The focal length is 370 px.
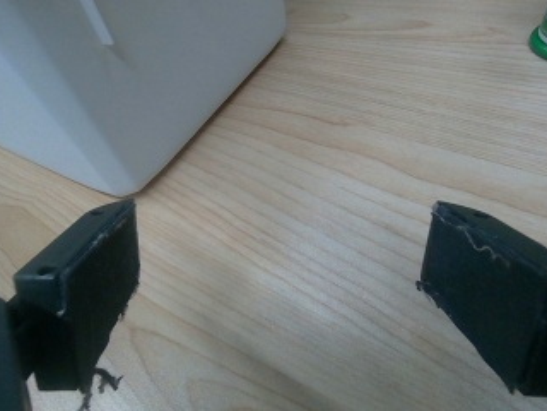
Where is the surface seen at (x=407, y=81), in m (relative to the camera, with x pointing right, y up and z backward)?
(0.067, 0.062, -0.192)

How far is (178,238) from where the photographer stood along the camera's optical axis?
0.155m

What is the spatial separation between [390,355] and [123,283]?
0.264 feet

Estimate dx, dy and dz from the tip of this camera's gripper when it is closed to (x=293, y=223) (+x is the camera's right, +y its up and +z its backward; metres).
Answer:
(0.008, -0.001, -0.037)

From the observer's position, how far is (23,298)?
6.1 centimetres

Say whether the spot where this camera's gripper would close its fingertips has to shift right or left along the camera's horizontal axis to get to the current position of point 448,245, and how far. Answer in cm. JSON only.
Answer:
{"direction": "right", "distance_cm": 4.0}

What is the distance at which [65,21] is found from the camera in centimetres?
11.5

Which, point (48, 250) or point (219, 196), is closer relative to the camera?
point (48, 250)

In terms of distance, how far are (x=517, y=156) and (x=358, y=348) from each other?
3.92 inches

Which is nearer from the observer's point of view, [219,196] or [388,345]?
[388,345]

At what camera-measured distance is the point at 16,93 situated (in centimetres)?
13.0

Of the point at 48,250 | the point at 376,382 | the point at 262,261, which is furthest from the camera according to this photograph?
the point at 262,261

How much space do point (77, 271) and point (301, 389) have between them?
7.7 cm

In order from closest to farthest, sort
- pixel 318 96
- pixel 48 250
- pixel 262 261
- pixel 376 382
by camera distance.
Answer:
1. pixel 48 250
2. pixel 376 382
3. pixel 262 261
4. pixel 318 96

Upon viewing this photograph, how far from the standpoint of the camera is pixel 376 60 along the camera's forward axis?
208 millimetres

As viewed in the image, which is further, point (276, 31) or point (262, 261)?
point (276, 31)

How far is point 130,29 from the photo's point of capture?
0.445ft

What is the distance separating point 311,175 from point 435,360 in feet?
0.275

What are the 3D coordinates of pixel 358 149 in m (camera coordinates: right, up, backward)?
(0.037, 0.025, -0.169)

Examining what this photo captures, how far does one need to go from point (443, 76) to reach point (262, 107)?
0.298 ft

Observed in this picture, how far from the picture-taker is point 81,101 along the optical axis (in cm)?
12.9

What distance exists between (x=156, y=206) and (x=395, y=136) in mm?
113

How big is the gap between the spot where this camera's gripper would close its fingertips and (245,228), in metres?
0.041

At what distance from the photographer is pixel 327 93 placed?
0.197 meters

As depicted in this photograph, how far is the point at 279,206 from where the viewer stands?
6.17 inches

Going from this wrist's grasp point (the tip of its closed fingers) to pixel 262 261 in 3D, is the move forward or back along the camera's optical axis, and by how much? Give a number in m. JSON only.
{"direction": "forward", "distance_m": 0.029}

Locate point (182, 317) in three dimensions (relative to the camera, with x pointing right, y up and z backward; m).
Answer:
(-0.033, -0.041, -0.132)
